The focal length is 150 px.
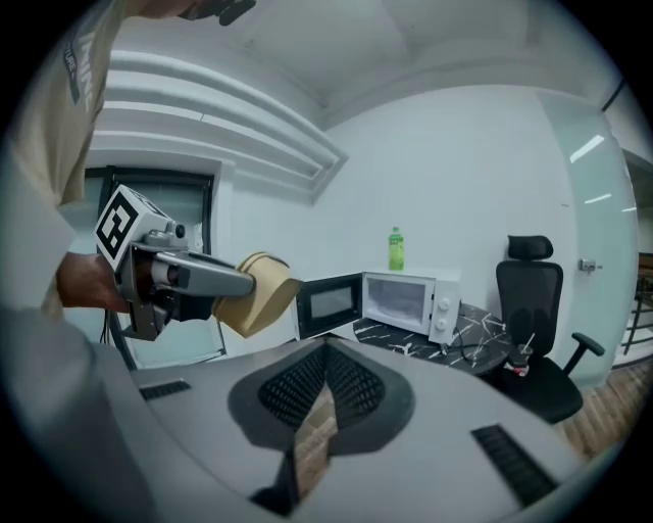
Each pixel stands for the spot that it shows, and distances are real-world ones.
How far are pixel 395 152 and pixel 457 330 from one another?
132.8cm

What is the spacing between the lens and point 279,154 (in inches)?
51.21

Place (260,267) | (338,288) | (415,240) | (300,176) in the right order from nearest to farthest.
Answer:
(260,267), (338,288), (415,240), (300,176)

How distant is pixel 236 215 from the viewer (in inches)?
45.02

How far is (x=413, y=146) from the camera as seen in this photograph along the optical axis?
38.36 inches

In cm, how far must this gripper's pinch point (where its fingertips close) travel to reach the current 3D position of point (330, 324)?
57.5

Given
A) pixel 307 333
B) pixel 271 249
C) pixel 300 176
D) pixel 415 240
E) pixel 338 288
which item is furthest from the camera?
pixel 300 176

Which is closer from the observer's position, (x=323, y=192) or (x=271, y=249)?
(x=271, y=249)

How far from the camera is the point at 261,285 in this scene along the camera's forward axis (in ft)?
0.535

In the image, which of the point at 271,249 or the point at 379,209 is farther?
the point at 271,249

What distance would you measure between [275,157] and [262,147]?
0.187 metres

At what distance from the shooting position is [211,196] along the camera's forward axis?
1.083 metres

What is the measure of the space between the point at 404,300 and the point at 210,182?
1.738 metres

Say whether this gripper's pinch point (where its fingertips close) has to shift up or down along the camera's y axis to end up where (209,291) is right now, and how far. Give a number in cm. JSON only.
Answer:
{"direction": "up", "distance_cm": 2.2}

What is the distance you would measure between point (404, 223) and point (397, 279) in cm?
69.4

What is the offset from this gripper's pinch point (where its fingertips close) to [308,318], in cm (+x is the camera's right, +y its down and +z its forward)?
(-6.9, 17.5, 47.8)

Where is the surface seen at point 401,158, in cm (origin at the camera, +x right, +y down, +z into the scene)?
(60.0, -82.9, 105.5)

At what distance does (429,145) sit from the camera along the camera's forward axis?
35.40 inches

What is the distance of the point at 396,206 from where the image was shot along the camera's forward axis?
1136 mm

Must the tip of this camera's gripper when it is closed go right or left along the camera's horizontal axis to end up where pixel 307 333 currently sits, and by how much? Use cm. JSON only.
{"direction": "left", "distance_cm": 7.3}

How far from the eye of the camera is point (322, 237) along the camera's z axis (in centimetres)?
166.1

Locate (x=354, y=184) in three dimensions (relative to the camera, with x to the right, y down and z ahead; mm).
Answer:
(252, -720, 1360)

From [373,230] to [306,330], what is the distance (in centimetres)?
100.8

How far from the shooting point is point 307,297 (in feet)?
1.938

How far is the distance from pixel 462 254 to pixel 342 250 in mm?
1015

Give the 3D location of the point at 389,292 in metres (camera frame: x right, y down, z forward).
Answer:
(0.356, 0.187, 0.851)

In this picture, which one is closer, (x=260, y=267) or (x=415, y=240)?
(x=260, y=267)
